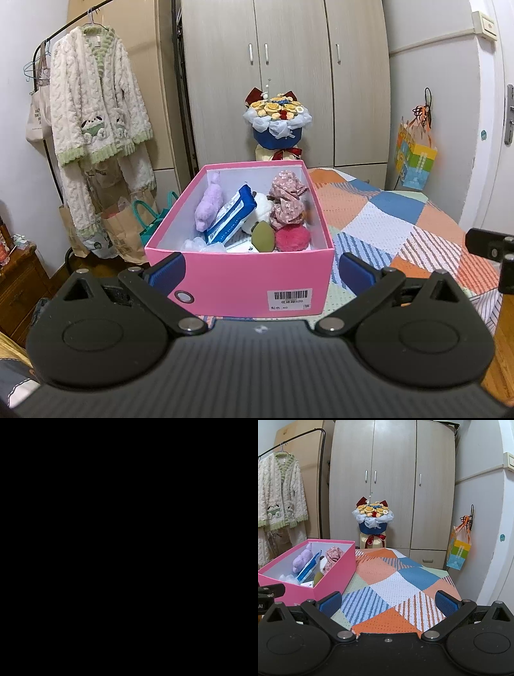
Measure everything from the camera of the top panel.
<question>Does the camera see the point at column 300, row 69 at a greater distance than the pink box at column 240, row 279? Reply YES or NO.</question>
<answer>YES.</answer>
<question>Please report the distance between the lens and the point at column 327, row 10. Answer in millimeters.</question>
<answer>874 mm.</answer>
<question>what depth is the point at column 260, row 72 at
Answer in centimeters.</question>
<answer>101.2 cm.</answer>
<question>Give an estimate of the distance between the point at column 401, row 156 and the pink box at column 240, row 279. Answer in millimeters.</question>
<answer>976 mm.</answer>
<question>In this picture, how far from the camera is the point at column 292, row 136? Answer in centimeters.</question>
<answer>91.1 cm.</answer>
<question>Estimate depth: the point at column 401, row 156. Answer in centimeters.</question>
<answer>91.7 cm.</answer>
